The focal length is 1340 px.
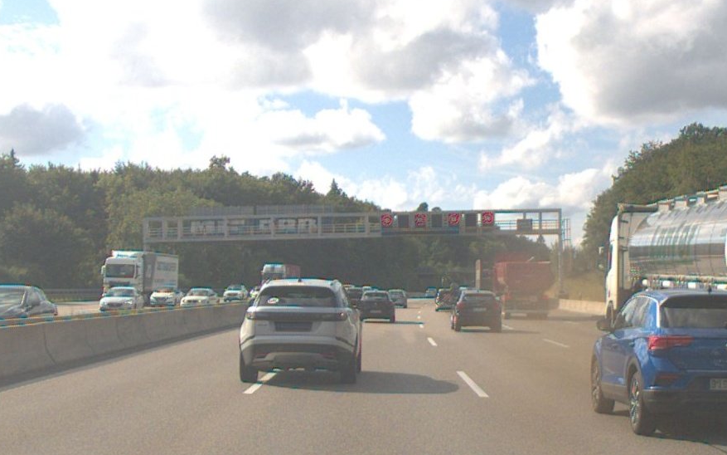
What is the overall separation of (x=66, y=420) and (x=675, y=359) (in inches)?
272

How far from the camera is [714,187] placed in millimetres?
29374

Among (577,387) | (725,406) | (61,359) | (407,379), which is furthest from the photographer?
(61,359)

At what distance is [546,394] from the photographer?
64.4ft

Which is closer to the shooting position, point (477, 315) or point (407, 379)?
point (407, 379)

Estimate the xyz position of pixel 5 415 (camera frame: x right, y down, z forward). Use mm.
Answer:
(-4248, 2128, 15943)

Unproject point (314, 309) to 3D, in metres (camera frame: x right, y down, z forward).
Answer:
(-0.73, 1.15, 19.88)

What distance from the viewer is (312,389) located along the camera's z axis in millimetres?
20056

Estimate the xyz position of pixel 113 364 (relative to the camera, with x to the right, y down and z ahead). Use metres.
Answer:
(-4.86, 2.55, 26.11)

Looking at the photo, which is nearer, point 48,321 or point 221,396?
point 221,396

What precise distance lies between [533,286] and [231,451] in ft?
198

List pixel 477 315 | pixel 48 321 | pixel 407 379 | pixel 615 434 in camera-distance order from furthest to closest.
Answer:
pixel 477 315, pixel 48 321, pixel 407 379, pixel 615 434

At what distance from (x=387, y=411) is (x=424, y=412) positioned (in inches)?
18.7

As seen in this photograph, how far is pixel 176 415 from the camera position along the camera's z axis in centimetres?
1602

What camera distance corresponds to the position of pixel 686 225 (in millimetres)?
29629

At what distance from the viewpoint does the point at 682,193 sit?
109ft

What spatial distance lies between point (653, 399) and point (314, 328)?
7.10 meters

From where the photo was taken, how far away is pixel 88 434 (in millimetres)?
14007

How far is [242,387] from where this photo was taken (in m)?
20.6

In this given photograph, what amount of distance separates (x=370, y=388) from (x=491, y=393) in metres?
2.08

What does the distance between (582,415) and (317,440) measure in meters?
4.27

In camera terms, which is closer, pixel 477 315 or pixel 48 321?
pixel 48 321

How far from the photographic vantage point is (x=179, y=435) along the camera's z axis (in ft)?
45.6
